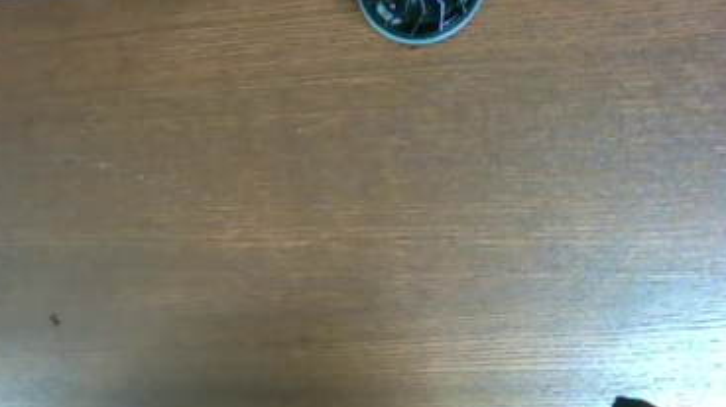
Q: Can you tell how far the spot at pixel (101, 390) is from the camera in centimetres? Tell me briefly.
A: Roughly 32.2 centimetres.
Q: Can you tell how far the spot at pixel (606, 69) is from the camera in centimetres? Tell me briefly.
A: Roughly 29.2 centimetres.
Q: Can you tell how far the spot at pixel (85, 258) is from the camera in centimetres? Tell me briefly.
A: Roughly 31.5 centimetres.
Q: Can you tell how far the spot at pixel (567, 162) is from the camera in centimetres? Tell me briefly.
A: Roughly 29.7 centimetres.
